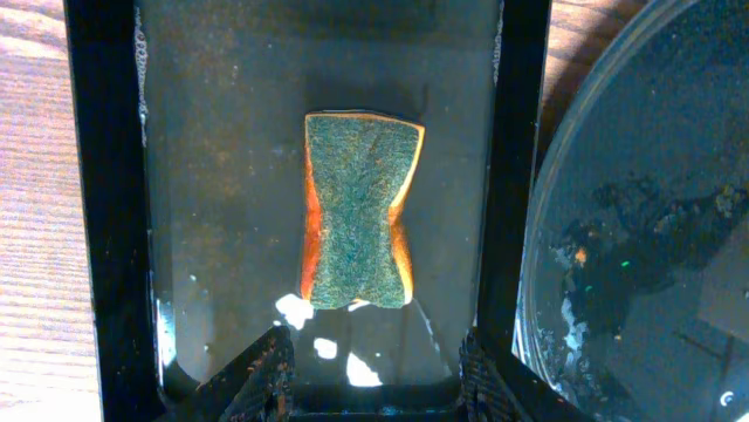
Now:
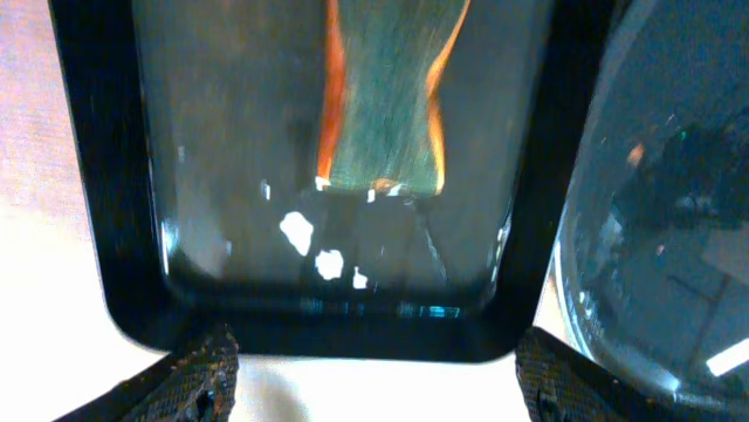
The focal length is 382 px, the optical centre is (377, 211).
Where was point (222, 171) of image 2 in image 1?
[217, 292]
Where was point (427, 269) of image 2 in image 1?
[406, 369]
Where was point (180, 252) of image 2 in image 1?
[177, 367]
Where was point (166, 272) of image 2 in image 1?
[161, 385]
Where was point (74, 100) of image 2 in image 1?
[94, 251]
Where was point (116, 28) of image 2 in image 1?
[131, 184]
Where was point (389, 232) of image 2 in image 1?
[368, 338]
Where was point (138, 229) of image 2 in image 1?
[139, 351]
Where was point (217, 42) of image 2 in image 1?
[214, 187]
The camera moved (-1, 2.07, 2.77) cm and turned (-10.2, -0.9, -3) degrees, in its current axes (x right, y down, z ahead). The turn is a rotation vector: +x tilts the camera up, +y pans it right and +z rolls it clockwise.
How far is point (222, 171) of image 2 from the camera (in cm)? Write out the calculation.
Match in image 1: (217, 292)
Lens distortion: small
Without the rotation = (217, 292) rotated by (10.2, 0.9, 3) degrees = (225, 215)
Parallax in y = 215 - 171 = 44 px
Pixels from centre = 215 - 211 = 4 px
Depth = (focal length * move down - pixels from centre * move ahead) / parallax = (382 * 2.07 - 4 * 2.77) / 44 = (790.74 - 11.08) / 44 = 779.66 / 44 = 17.7 cm
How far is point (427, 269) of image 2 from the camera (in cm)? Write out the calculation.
Match in image 1: (406, 369)
Lens distortion: small
Without the rotation = (406, 369) rotated by (10.2, 0.9, 3) degrees = (404, 296)
Parallax in y = 296 - 269 = 27 px
Pixels from centre = 296 - 211 = 85 px
Depth = (focal length * move down - pixels from centre * move ahead) / parallax = (382 * 2.07 - 85 * 2.77) / 27 = (790.74 - 235.45) / 27 = 555.29 / 27 = 20.6 cm
